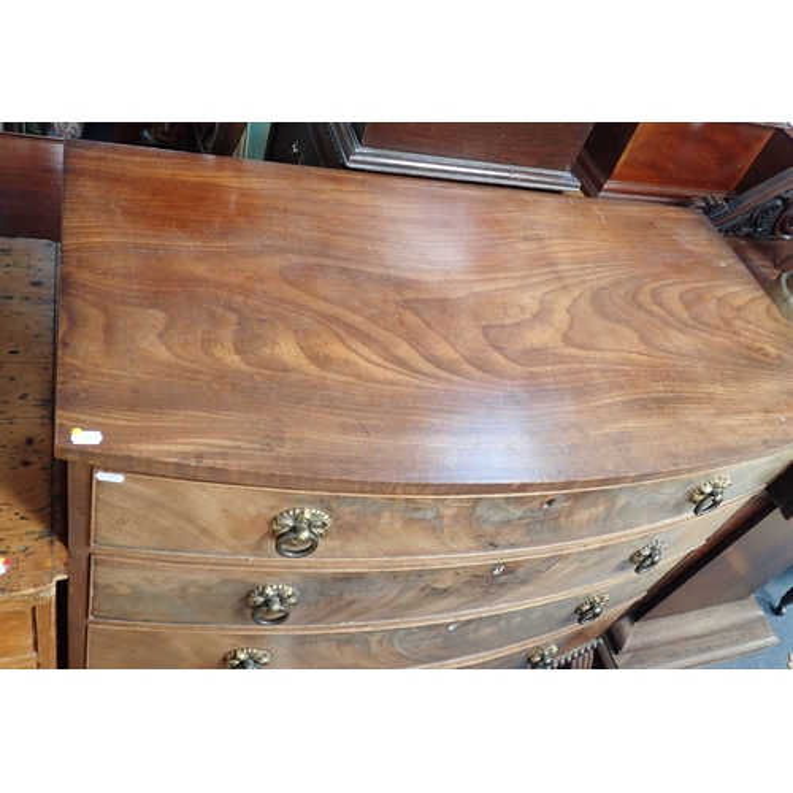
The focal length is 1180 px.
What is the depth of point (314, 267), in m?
1.65
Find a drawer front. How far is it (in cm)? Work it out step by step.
Location: (387, 517)
Edge pixels: (92, 527), (777, 470)
Span in the image = √((777 - 92)² + (527 - 470)²) = 687 px
Actual span ≈ 91.0 cm
Depth = focal length × actual span / span in the image = 1180 × 91.0 / 687 = 156.3 cm
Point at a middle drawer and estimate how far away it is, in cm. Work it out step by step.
Location: (362, 587)
Edge pixels: (91, 606), (709, 535)
Span in the image = √((709 - 91)² + (606 - 535)²) = 622 px
Actual span ≈ 88.6 cm
Depth = focal length × actual span / span in the image = 1180 × 88.6 / 622 = 168.1 cm
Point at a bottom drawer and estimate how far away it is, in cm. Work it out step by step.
Location: (349, 644)
Edge pixels: (88, 658), (658, 573)
Span in the image = √((658 - 88)² + (658 - 573)²) = 576 px
Actual span ≈ 89.5 cm
Depth = focal length × actual span / span in the image = 1180 × 89.5 / 576 = 183.4 cm
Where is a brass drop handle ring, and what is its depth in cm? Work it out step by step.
Location: (300, 530)
Edge pixels: (276, 544), (329, 516)
Span in the image = √((329 - 276)² + (544 - 516)²) = 60 px
Actual span ≈ 7.6 cm
Depth = focal length × actual span / span in the image = 1180 × 7.6 / 60 = 149.5 cm
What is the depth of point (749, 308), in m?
1.90
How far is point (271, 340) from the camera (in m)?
1.53
